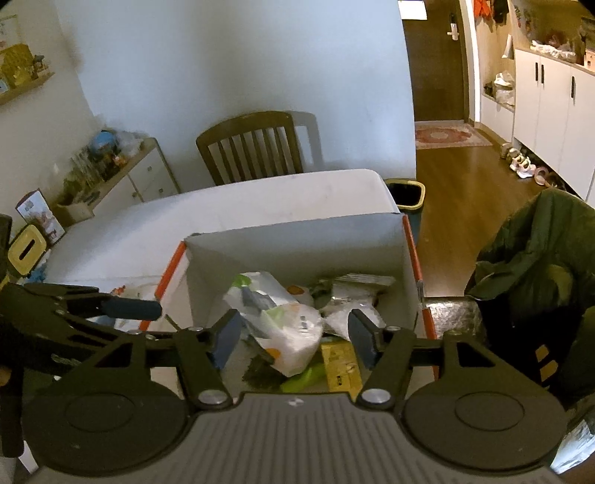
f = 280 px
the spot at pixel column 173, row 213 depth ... 65.6 centimeters
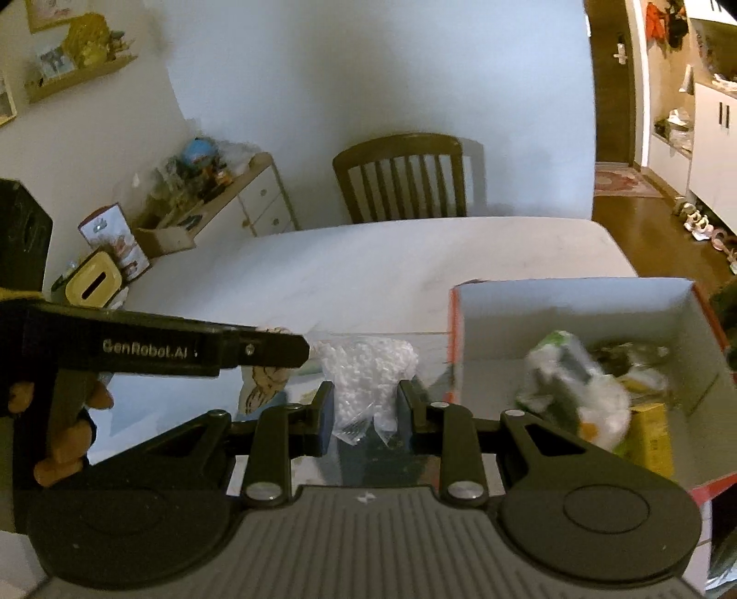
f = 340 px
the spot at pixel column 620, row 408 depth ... 22.2 centimeters
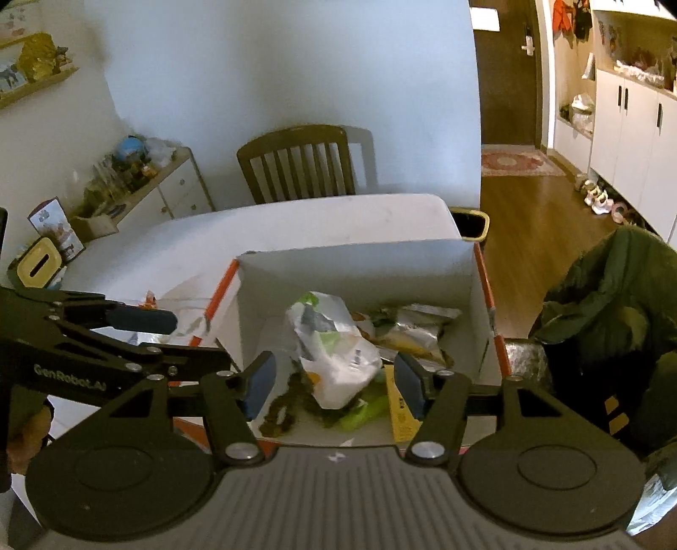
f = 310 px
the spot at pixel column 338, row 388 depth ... 27.0 centimeters
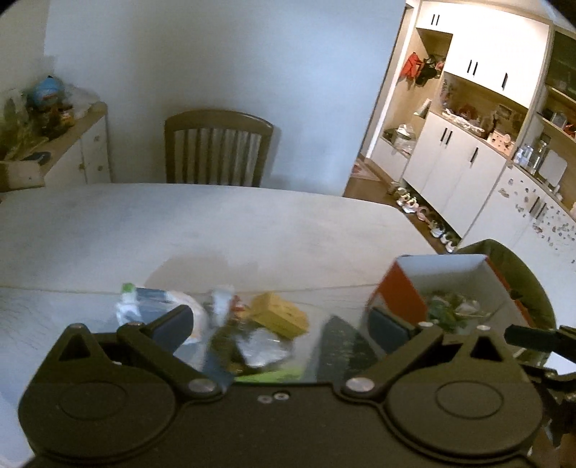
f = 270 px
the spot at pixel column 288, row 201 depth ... 61.8 centimeters
